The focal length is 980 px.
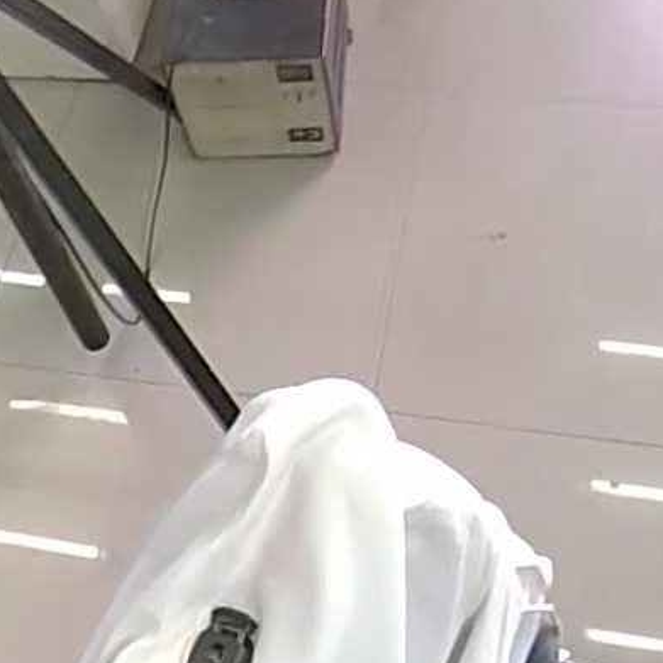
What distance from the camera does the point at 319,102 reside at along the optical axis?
1492 mm

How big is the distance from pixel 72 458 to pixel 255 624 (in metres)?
0.860

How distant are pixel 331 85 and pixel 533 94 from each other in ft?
1.366

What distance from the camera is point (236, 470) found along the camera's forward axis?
20.85 inches

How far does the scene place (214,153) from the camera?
1.583 metres

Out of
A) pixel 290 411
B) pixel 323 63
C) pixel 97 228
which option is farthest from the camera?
pixel 323 63

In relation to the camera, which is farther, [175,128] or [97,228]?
[175,128]

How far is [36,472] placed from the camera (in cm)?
131.8

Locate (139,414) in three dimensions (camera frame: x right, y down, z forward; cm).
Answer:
(-26.7, 11.5, 136.2)

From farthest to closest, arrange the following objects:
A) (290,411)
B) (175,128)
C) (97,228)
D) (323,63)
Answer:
1. (175,128)
2. (323,63)
3. (97,228)
4. (290,411)

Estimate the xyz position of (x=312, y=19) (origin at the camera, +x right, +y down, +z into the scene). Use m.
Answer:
(-0.028, -0.452, 1.423)

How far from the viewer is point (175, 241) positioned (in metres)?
1.651

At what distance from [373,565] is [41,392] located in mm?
1001

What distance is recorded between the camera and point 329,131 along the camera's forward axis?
1547 mm

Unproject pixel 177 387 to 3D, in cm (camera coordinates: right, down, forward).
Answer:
(-21.8, 7.8, 138.2)

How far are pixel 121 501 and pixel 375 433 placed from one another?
858 mm

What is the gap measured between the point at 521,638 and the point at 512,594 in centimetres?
4.5

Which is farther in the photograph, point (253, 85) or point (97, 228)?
point (253, 85)

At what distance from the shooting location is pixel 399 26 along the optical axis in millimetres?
1817

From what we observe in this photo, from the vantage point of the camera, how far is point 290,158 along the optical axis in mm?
1585

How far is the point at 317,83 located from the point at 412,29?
1.472 feet

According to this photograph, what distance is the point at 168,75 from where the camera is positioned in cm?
143.6
